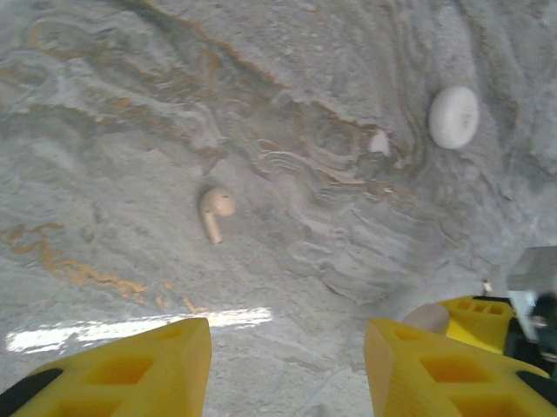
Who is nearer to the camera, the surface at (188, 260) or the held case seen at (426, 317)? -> the surface at (188, 260)
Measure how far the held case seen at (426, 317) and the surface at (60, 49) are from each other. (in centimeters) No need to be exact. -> around 24 centimeters
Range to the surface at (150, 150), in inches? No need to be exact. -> around 7 inches
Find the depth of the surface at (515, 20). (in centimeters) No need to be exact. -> around 33 centimeters
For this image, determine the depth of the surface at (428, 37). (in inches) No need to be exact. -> around 10 inches
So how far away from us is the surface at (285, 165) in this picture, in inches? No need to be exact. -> around 8 inches
